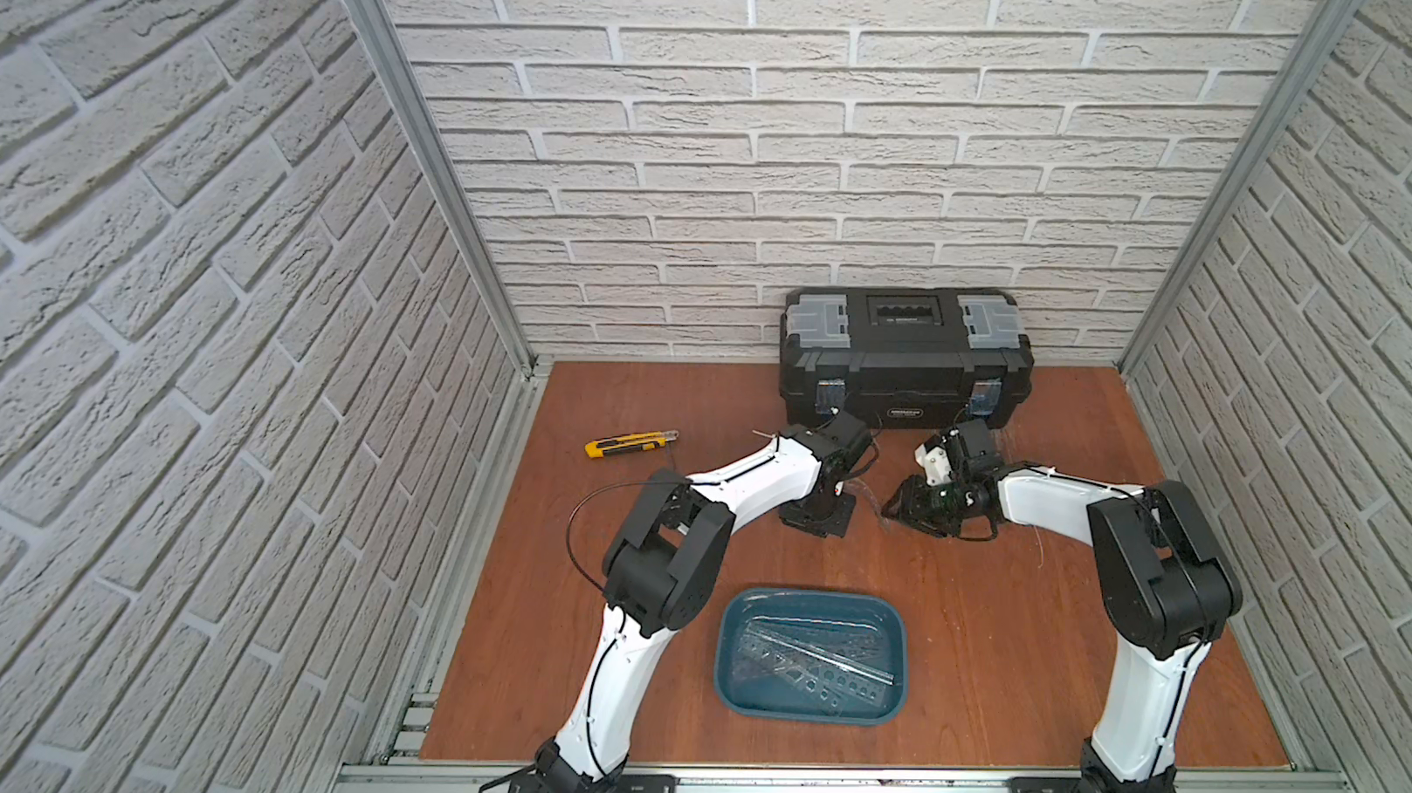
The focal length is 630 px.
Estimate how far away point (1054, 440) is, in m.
1.12
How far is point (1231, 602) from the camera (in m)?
0.54
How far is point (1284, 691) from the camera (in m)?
0.88
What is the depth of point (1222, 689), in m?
0.85
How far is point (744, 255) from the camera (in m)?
1.09
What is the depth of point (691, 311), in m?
1.18
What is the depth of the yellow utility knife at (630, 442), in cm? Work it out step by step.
True size: about 16.2 cm
Edges: (583, 449), (678, 435)
Apparent size = sqrt((678 - 583)^2 + (449 - 435)^2) = 96 px
Distance from the camera = focal length * true size / apparent size = 630 * 16.2 / 96 = 106.3 cm
